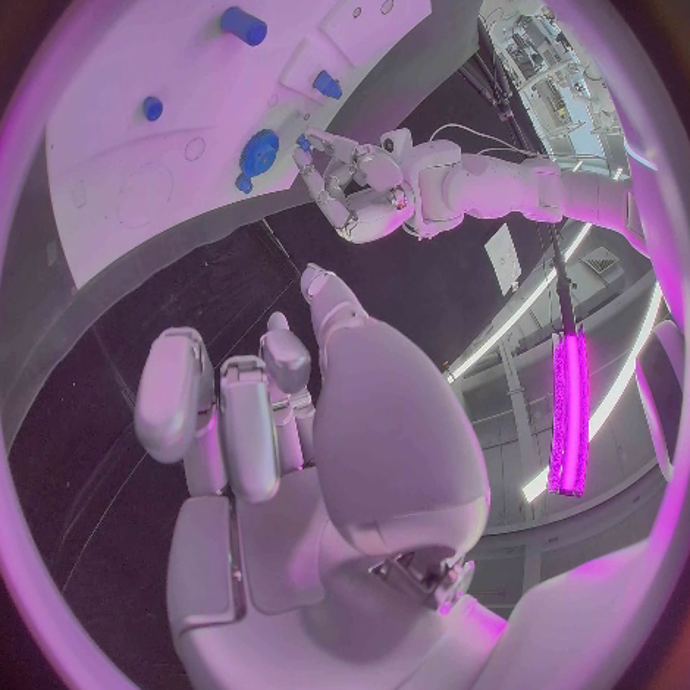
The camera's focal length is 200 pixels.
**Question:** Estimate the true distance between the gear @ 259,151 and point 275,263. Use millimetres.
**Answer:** It comes to 756 millimeters.

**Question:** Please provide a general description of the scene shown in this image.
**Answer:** Pale robotic hands are seen beside a light-coloured panel bearing several blue parts, above a dark floor and under pinkish-purple light, with equipment and bright light strips in the background.

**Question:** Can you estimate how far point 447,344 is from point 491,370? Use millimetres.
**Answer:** Somewhere around 2232 millimeters.

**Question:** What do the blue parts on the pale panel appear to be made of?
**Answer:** The blue parts appear to be made of plastic.

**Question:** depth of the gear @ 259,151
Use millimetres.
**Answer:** Around 196 millimeters.

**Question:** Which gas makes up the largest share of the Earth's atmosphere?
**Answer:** Nitrogen makes up the largest share of the Earth's atmosphere.

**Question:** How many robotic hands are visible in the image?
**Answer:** Two robotic hands are visible.

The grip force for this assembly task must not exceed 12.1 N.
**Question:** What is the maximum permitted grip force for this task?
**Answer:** 12.1 N

